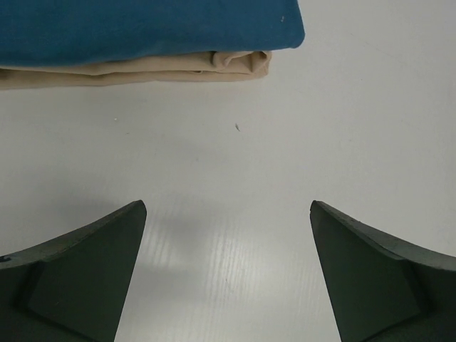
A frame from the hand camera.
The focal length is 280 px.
From the camera, how far is the teal shirt at (142, 29)? Reply in plain English. -> The range from the camera to the teal shirt at (142, 29) is 18.8 cm.
Follow the gripper's pointing line: does it get within 4 cm of the teal shirt at (142, 29)? Yes or no? -> No.
